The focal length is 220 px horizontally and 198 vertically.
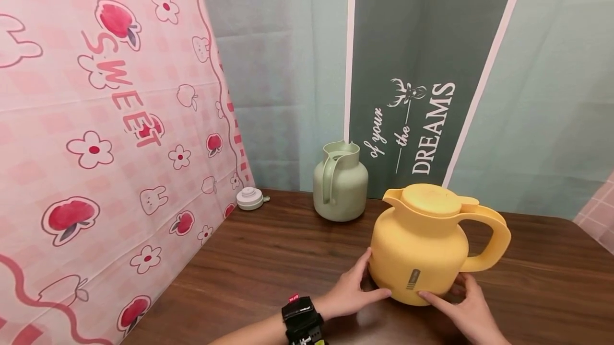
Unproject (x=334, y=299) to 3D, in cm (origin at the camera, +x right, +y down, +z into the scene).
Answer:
(5.4, 23.3, 36.7)

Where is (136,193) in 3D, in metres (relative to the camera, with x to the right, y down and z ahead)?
(-0.320, 0.044, 0.426)

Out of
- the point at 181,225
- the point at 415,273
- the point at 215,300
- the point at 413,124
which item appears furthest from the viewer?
the point at 413,124

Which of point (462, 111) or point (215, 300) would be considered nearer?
point (215, 300)

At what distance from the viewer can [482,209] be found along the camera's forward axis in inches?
13.74

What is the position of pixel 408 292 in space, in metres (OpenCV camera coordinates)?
(0.193, 0.242, 0.402)

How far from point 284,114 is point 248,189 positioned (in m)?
0.297

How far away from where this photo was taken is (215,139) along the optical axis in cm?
62.9

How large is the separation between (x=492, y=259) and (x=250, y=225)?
0.572 m

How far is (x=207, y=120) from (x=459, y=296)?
717 mm

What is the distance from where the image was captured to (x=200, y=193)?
0.600 meters

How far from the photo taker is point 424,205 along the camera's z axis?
0.352 metres

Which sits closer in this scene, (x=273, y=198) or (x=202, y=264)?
(x=202, y=264)

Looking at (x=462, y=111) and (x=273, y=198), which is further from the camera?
(x=273, y=198)

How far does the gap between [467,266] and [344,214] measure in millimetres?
300

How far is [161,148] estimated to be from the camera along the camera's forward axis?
0.478 metres

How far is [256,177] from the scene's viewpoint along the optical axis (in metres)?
0.837

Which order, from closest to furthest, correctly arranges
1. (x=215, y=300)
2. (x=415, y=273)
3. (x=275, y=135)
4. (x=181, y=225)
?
(x=415, y=273), (x=215, y=300), (x=181, y=225), (x=275, y=135)

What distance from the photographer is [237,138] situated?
0.728 m

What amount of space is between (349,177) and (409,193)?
0.219 metres

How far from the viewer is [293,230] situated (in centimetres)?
65.0

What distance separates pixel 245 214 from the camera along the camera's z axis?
738mm

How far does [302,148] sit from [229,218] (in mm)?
347
